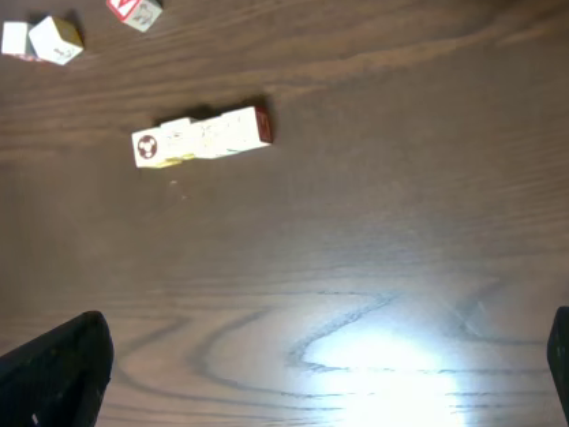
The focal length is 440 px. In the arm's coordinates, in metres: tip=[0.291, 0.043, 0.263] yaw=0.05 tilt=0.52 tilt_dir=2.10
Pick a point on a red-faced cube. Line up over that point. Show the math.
Red-faced cube: at (131, 3)
Where the gripper would land: (409, 239)
Error right in the image ≈ -0.240 m
Error up in the image ≈ 0.206 m
Image right, in the arm's axes = (cos(yaw), sin(yaw)) = (cos(0.05), sin(0.05)) = (0.999, 0.050)
Image up, in the arm's axes = (-sin(yaw), cos(yaw)) = (-0.050, 0.999)
Move = error right · image right + error up · image up = -0.240 · (0.999, 0.050) + 0.206 · (-0.050, 0.999) = (-0.250, 0.194) m
Goal = tip + move = (0.291, 0.043) + (-0.250, 0.194) = (0.041, 0.237) m
Distance to move = √((-0.250)² + 0.194²) = 0.316 m
Lined up before moving (within 0.02 m)? 0.316 ≥ 0.02, so no
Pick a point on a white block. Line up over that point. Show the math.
White block: at (56, 41)
Where the gripper would land: (409, 239)
Error right in the image ≈ -0.322 m
Error up in the image ≈ 0.179 m
Image right, in the arm's axes = (cos(yaw), sin(yaw)) = (cos(0.05), sin(0.05)) = (0.999, 0.050)
Image up, in the arm's axes = (-sin(yaw), cos(yaw)) = (-0.050, 0.999)
Move = error right · image right + error up · image up = -0.322 · (0.999, 0.050) + 0.179 · (-0.050, 0.999) = (-0.331, 0.163) m
Goal = tip + move = (0.291, 0.043) + (-0.331, 0.163) = (-0.040, 0.206) m
Distance to move = √((-0.331)² + 0.163²) = 0.369 m
Lined up before moving (within 0.02 m)? 0.369 ≥ 0.02, so no
